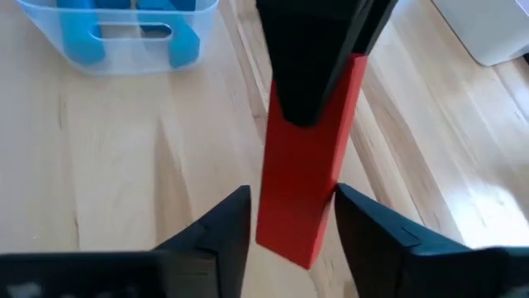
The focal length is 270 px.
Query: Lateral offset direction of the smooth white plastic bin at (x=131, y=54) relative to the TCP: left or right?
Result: Left
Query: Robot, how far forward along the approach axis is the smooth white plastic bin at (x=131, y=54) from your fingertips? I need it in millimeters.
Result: 155 millimeters
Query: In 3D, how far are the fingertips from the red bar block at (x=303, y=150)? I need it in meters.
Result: 0.022 meters
